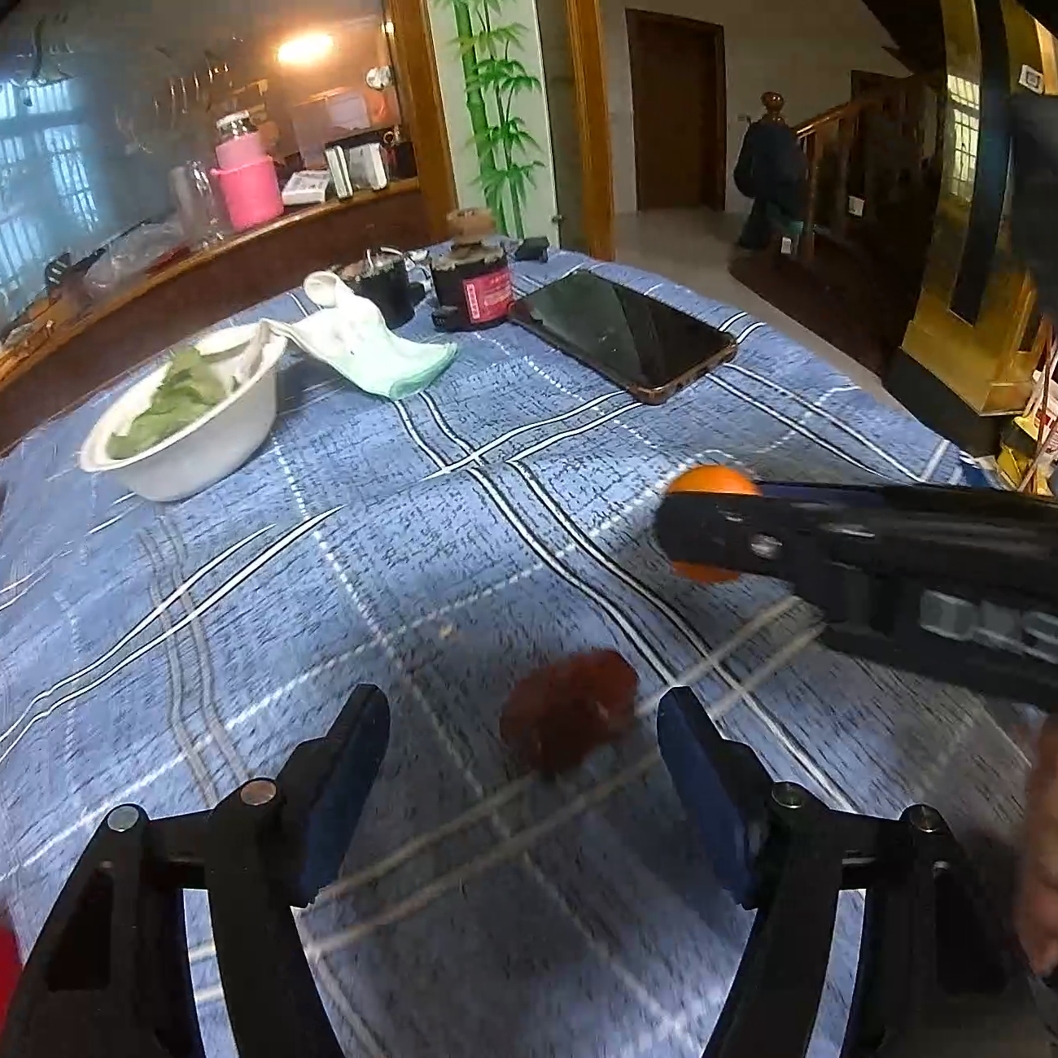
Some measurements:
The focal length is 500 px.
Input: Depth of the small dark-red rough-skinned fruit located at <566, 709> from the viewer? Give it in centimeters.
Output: 13.4 cm
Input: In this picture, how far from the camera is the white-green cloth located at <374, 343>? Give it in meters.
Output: 0.288 m
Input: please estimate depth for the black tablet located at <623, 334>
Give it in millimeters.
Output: 285 mm
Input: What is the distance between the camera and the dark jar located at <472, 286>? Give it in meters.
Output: 0.317 m
